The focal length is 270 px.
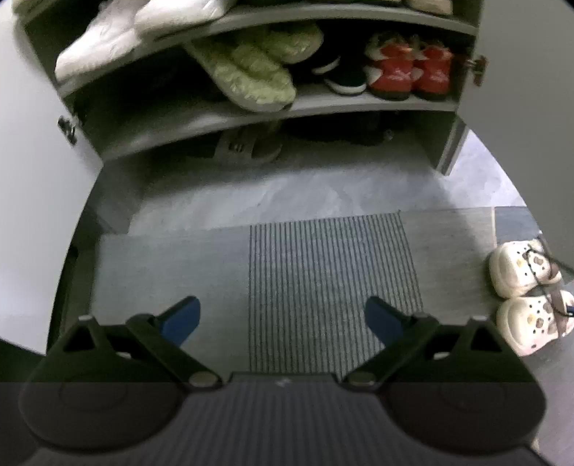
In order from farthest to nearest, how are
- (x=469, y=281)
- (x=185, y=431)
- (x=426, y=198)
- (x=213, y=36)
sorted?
(x=426, y=198)
(x=469, y=281)
(x=213, y=36)
(x=185, y=431)

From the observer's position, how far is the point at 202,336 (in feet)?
1.397

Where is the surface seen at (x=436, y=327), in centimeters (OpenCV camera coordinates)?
(5.1, 3.2, 7.8)

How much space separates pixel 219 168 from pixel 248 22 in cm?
40.5

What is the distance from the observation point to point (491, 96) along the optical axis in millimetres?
330

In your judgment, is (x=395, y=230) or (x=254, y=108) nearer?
(x=254, y=108)

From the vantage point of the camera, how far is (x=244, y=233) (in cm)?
53.1

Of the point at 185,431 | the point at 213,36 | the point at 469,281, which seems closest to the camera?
the point at 185,431

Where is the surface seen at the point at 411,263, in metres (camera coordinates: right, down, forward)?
(0.230, 0.055, 0.463)

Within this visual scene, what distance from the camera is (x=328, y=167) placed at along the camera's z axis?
0.614 meters

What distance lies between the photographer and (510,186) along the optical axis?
556 millimetres

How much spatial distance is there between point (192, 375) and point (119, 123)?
0.617 m

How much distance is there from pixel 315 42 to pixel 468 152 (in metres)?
0.560

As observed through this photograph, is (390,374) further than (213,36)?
No

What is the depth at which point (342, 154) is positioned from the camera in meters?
0.634

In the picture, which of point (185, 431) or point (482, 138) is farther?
point (482, 138)

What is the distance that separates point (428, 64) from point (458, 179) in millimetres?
316

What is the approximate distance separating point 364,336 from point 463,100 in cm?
49.2

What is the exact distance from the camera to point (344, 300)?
44.0 centimetres

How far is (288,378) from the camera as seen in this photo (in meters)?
0.064

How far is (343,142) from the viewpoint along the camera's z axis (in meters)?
0.655

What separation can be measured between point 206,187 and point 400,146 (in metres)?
0.504

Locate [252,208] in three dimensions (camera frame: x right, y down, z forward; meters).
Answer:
(-0.072, -0.053, 0.570)
